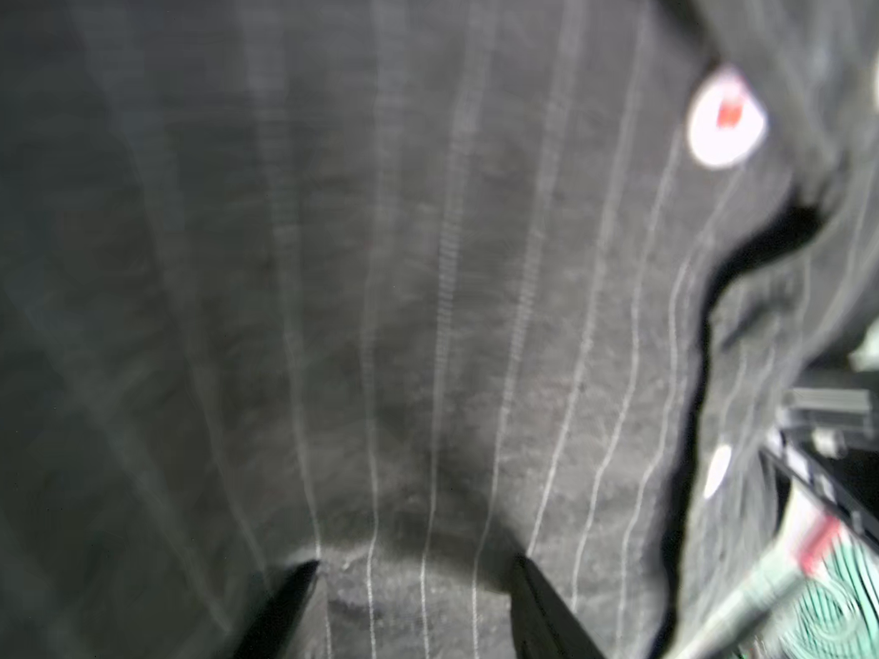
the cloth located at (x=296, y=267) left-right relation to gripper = left
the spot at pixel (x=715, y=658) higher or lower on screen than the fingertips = lower
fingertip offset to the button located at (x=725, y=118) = 5.4 centimetres to the right, 8.6 centimetres up, 1.8 centimetres forward
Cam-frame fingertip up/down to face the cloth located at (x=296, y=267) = up
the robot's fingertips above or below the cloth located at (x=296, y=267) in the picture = below
